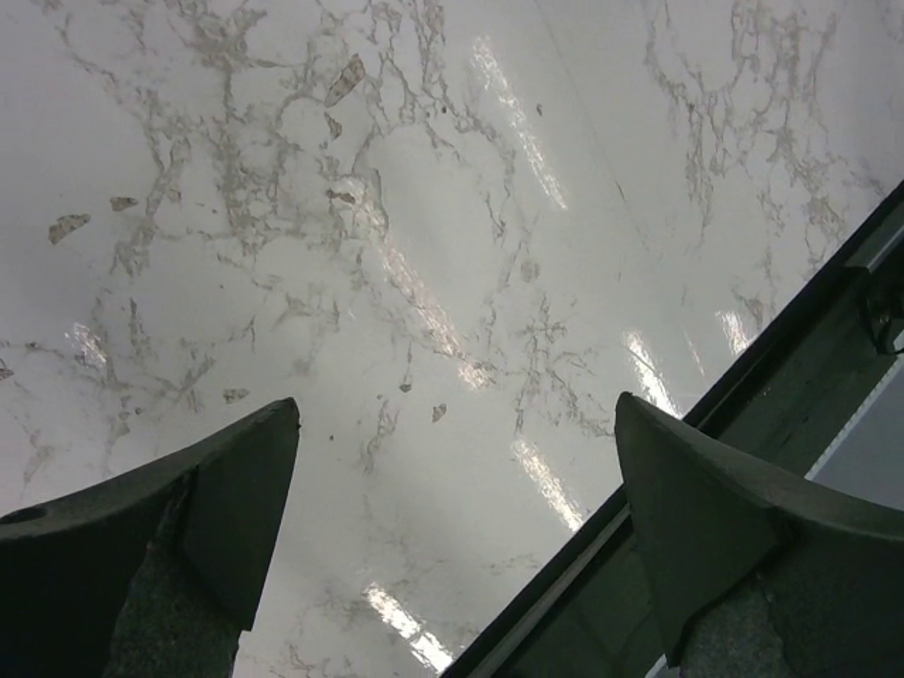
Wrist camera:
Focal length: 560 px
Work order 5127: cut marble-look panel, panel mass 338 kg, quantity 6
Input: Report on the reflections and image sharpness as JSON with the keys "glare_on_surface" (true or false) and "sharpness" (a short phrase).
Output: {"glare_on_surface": true, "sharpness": "slightly soft and grainy"}
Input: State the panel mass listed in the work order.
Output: 338 kg
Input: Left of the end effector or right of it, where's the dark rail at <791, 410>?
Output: For the dark rail at <791, 410>, it's right.
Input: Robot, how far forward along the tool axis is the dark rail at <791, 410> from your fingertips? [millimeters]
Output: 164 millimeters along the approach axis.
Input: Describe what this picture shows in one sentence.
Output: Two dark gripper fingers reach in from the lower corners over a glossy white surface with grey-brown marble-like veining, with a dark rail or channel running diagonally along the lower right.
